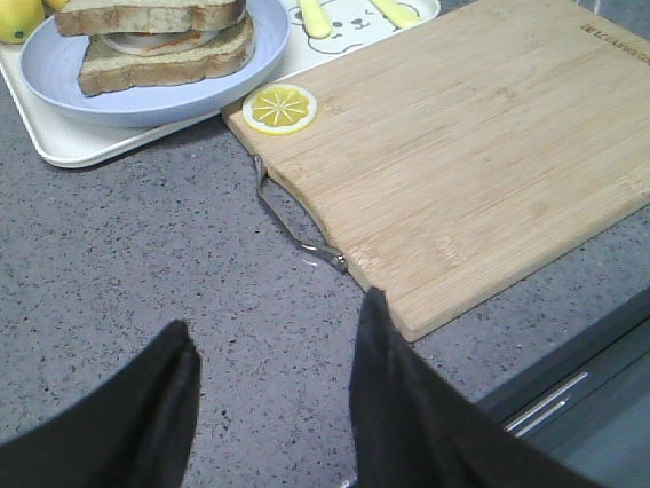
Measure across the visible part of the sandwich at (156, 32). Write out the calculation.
Actual size ≈ 13.9 cm
Endpoints: (89, 41), (252, 20)
Size in the image = √((252 - 89)² + (41 - 20)²) = 164 px
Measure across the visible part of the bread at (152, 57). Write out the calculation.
Actual size ≈ 13.9 cm
Endpoints: (81, 68), (252, 43)
Size in the image = √((252 - 81)² + (68 - 43)²) = 173 px
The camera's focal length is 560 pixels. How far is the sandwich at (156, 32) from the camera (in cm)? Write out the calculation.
Depth = focal length × actual size / size in the image = 560 × 13.9 / 164 = 47.5 cm
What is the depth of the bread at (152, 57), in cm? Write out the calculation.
Depth = focal length × actual size / size in the image = 560 × 13.9 / 173 = 45.0 cm
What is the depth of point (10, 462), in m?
0.069
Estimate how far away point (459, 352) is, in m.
0.313
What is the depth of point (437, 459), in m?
0.080
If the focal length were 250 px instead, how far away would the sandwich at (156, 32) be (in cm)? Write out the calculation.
Depth = focal length × actual size / size in the image = 250 × 13.9 / 164 = 21.2 cm
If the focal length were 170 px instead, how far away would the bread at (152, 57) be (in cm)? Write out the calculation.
Depth = focal length × actual size / size in the image = 170 × 13.9 / 173 = 13.7 cm
